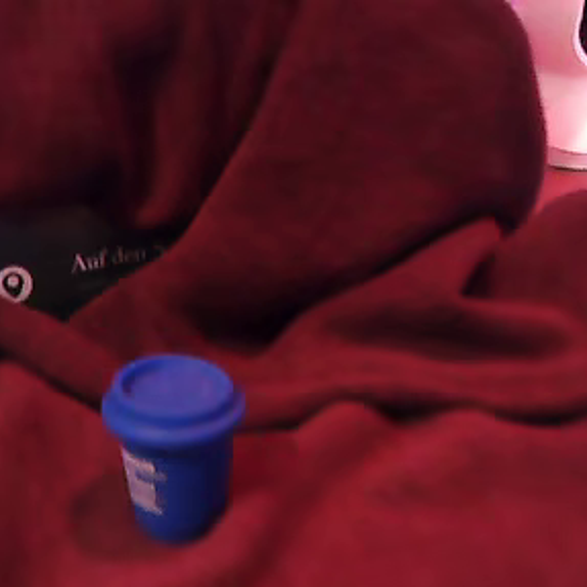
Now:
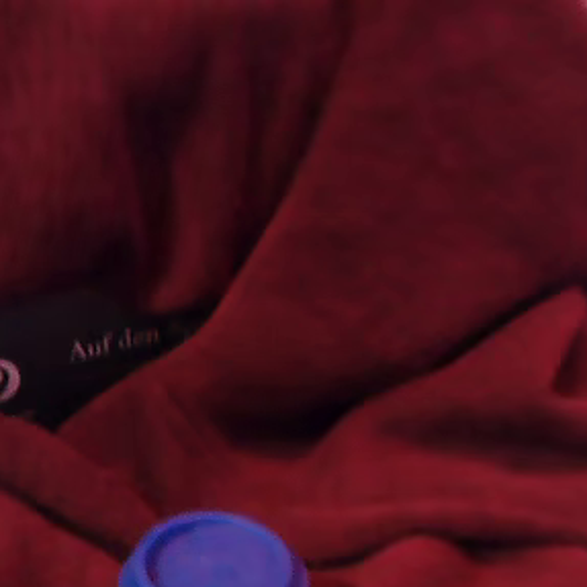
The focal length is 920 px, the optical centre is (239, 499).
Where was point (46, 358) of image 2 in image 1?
[53, 268]
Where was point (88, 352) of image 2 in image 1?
[87, 265]
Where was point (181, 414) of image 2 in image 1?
[161, 310]
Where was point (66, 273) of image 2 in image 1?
[68, 188]
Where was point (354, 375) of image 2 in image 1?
[302, 281]
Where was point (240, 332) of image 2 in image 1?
[208, 243]
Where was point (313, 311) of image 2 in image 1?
[268, 227]
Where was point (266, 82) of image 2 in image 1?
[229, 42]
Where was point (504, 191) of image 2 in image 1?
[423, 132]
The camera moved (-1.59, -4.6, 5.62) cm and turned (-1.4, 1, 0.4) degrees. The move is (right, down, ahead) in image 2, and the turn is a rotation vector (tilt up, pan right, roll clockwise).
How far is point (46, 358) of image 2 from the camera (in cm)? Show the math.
Match in image 1: (53, 268)
Lens distortion: small
With the camera's turn undone = (53, 268) rotated by (1.4, -1, -0.4) degrees = (33, 244)
Shift in y = 244 − 358 = -114 px
Pixels from centre = 244 − 499 = -255 px
Depth = (focal length × move down − pixels from centre × move ahead) ÷ shift = (920 × (-4.6) − (-255) × 5.62) ÷ (-114) = (-4232 − (-1433.1)) ÷ (-114) = -2798.9 ÷ (-114) = 24.6 cm
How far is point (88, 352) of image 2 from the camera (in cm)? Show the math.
Match in image 1: (87, 265)
Lens distortion: small
With the camera's turn undone = (87, 265) rotated by (1.4, -1, -0.4) degrees = (68, 241)
Shift in y = 241 − 352 = -111 px
Pixels from centre = 241 − 499 = -258 px
Depth = (focal length × move down − pixels from centre × move ahead) ÷ shift = (920 × (-4.6) − (-258) × 5.62) ÷ (-111) = (-4232 − (-1449.96)) ÷ (-111) = -2782.04 ÷ (-111) = 25.1 cm
